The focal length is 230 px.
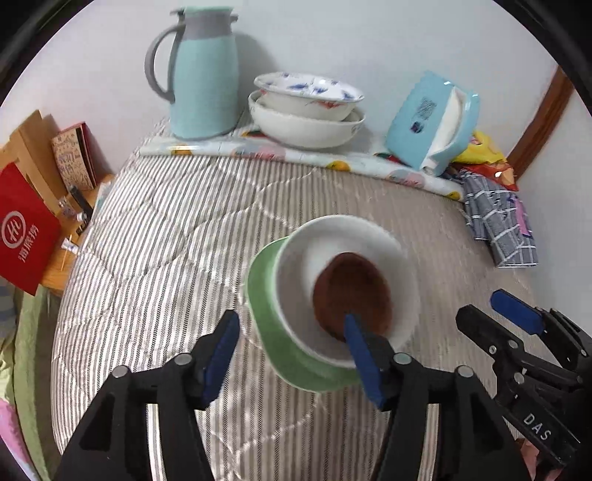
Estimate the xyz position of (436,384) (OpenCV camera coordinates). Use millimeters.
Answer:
(52, 46, 61)

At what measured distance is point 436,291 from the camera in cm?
26.1

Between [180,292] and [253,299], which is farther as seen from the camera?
[180,292]

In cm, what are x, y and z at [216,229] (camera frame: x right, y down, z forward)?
(-9.0, -3.3, 25.8)

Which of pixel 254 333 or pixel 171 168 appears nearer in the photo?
pixel 254 333

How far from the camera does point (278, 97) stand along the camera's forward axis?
263 mm

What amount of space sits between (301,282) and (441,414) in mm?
130

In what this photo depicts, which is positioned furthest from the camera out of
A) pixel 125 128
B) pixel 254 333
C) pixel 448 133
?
pixel 125 128

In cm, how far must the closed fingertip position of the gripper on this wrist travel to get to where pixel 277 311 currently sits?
1.9

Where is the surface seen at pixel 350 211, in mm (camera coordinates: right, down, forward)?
(79, -64, 302)

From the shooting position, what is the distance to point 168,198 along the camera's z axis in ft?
0.888

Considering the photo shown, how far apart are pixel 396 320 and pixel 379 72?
1.556ft

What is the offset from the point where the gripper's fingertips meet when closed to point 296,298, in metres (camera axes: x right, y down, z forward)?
(0.003, -0.006, 0.032)

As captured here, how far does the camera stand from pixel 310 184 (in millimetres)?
315

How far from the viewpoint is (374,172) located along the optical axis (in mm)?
332

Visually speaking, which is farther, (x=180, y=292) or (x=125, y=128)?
(x=125, y=128)

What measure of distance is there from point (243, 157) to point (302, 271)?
231mm

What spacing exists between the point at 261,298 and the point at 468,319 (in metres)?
0.154

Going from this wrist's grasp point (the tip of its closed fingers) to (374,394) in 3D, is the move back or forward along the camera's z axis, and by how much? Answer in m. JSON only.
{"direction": "back", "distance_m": 0.064}

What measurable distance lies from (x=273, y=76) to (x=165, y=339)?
44.5 cm

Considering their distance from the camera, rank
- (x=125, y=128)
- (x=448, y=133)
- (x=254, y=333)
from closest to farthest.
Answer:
(x=254, y=333) < (x=448, y=133) < (x=125, y=128)

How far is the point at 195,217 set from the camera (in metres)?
0.262

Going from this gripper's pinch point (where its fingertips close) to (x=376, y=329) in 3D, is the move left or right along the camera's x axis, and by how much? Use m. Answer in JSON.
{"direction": "right", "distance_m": 0.067}

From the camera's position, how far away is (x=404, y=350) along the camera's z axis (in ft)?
0.713

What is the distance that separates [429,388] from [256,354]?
0.548 ft

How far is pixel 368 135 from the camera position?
1.401 ft

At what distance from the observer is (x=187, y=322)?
203 millimetres
